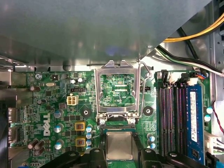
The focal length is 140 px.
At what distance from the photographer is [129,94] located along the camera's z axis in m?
0.169

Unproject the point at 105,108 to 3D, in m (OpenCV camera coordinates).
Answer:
(-0.008, 0.027, 0.163)

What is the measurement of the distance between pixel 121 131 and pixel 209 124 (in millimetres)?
111

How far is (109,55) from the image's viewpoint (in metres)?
0.129

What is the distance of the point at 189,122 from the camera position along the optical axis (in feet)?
0.525

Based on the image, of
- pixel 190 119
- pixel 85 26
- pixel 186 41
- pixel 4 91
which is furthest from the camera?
pixel 186 41

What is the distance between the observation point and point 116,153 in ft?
0.502

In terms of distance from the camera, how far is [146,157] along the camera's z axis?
9.8 cm

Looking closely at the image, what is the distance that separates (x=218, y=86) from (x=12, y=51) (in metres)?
0.233

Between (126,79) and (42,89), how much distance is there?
10.1 centimetres

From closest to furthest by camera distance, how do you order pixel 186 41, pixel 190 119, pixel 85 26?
pixel 85 26
pixel 190 119
pixel 186 41

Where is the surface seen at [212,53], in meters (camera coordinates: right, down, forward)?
(0.134, -0.043, 0.183)

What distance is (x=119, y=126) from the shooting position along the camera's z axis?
0.162m

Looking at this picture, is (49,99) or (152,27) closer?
(152,27)

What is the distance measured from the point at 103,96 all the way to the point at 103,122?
31 millimetres

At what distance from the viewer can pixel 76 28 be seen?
0.233 ft

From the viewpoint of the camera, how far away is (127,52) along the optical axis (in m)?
0.119

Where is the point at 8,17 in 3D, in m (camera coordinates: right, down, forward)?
(-0.045, -0.030, 0.059)

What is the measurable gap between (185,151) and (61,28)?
18.1cm

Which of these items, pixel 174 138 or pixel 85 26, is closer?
pixel 85 26

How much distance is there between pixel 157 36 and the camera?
83 mm

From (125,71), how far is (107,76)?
0.031 metres

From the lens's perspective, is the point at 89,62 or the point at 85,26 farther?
the point at 89,62
